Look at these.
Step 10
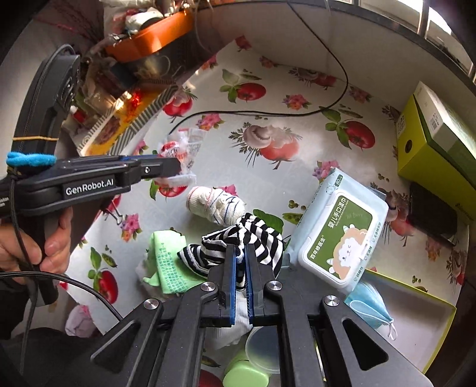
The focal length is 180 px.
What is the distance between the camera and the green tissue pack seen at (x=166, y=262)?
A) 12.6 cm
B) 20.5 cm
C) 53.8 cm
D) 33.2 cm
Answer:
B) 20.5 cm
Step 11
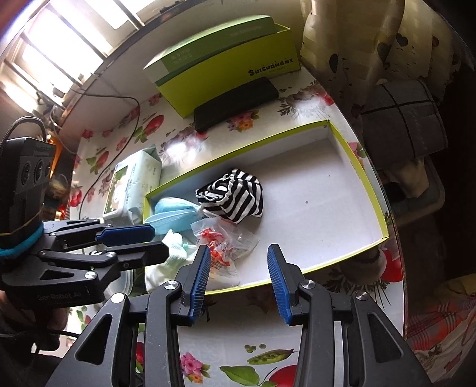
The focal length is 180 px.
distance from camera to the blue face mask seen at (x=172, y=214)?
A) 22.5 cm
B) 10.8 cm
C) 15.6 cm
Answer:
A) 22.5 cm
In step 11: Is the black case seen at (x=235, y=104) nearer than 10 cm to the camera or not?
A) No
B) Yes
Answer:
A) No
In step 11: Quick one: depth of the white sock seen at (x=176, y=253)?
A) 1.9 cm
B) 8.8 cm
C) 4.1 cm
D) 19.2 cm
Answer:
D) 19.2 cm
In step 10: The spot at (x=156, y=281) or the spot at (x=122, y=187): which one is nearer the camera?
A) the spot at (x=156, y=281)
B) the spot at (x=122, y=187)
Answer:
B) the spot at (x=122, y=187)
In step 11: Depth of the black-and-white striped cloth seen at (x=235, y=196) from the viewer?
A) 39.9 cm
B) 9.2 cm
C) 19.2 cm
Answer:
C) 19.2 cm
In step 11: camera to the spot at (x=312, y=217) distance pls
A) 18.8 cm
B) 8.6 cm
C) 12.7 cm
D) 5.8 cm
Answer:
A) 18.8 cm
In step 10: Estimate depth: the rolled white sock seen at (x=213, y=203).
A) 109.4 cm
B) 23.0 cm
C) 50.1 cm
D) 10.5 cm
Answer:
B) 23.0 cm
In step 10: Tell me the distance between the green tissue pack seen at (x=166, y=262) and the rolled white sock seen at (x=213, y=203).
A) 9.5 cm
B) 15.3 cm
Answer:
A) 9.5 cm
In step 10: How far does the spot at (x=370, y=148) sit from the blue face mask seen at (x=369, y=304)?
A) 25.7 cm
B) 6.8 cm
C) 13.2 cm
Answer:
A) 25.7 cm
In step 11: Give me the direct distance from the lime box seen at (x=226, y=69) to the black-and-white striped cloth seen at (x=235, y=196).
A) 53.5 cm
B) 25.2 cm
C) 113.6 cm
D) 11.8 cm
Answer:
B) 25.2 cm
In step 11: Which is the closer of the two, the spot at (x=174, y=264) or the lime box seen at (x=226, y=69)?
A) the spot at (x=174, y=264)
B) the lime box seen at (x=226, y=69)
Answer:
A) the spot at (x=174, y=264)
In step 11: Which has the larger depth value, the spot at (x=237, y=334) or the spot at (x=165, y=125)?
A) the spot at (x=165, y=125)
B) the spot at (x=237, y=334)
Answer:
A) the spot at (x=165, y=125)
